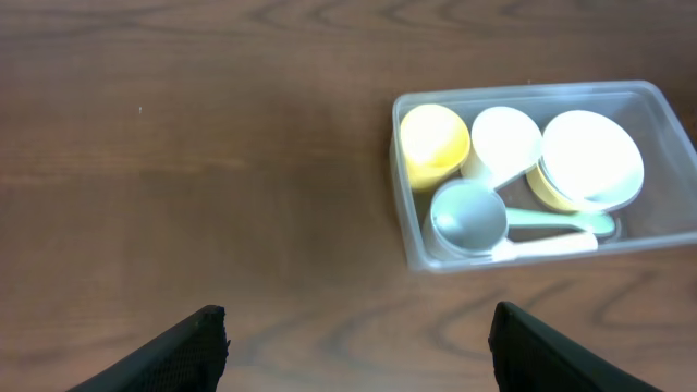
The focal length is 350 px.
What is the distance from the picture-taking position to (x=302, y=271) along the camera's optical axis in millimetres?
399

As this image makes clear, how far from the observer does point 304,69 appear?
0.498m

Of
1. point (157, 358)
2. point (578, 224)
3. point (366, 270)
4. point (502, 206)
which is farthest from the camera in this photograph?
point (578, 224)

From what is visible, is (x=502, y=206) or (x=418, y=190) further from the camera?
(x=418, y=190)

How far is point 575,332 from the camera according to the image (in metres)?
0.394

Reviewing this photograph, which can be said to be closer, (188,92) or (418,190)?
(418,190)

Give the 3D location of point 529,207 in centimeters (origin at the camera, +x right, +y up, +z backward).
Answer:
(22.5, -1.4, -44.4)

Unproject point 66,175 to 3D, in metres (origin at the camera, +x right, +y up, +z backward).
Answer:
(-0.342, 0.025, -0.421)

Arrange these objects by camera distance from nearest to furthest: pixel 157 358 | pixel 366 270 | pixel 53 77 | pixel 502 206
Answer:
pixel 157 358 < pixel 502 206 < pixel 366 270 < pixel 53 77

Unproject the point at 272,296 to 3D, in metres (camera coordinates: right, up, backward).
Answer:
(-0.086, -0.110, -0.387)

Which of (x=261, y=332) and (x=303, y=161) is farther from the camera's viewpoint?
(x=303, y=161)

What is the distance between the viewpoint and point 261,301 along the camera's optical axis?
15.14 inches

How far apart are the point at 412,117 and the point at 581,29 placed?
39.8 centimetres

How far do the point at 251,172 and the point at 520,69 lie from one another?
1.368 ft

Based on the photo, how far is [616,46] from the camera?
1.820ft

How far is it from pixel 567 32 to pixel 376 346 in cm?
55.9

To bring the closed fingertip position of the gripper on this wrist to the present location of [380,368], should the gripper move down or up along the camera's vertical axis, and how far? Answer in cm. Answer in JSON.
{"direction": "down", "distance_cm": 14.6}

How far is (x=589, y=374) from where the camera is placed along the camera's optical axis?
64 mm

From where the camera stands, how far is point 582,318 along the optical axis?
15.75 inches

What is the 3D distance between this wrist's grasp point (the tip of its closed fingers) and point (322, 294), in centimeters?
30.7

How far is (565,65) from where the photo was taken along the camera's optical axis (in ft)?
1.748

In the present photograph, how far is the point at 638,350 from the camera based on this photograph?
0.392 metres

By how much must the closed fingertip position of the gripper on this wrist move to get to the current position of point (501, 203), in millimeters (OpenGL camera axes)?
(149, 27, -251)

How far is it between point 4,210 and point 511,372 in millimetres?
538

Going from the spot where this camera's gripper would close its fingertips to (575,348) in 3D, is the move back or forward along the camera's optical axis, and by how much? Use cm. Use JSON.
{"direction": "back", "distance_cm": 2.4}

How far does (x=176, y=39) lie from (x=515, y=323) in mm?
567

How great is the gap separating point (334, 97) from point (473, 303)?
314mm
